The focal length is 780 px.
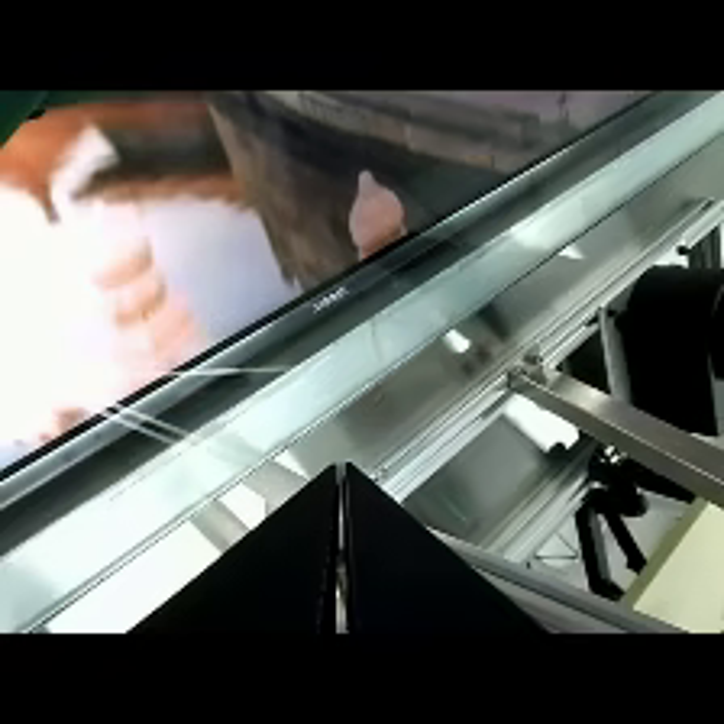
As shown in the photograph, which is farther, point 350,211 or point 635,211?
point 635,211

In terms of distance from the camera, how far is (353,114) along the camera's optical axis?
46.8 centimetres

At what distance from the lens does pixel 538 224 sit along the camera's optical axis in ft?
1.903

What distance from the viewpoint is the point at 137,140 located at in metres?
0.378

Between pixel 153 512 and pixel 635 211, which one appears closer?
pixel 153 512

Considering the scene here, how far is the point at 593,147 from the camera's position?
0.638m

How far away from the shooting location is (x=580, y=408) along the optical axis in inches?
19.21

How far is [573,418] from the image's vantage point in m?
0.494

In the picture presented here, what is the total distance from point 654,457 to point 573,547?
0.809ft

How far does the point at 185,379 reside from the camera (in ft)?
1.368

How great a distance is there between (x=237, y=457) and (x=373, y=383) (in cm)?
10.6

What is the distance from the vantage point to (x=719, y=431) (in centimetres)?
63.1

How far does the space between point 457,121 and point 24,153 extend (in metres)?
0.300

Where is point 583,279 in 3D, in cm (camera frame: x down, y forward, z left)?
(-7.8, 63.7, -20.2)

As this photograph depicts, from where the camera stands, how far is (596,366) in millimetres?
641

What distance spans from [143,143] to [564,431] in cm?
42.0

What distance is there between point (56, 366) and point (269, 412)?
11.9 cm

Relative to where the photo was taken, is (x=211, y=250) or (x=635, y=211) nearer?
(x=211, y=250)

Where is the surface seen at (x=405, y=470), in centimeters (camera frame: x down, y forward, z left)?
(6.1, 49.9, -4.4)

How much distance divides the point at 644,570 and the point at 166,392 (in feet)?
1.707

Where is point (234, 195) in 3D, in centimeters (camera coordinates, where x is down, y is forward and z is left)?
(-9.7, 42.0, 5.6)
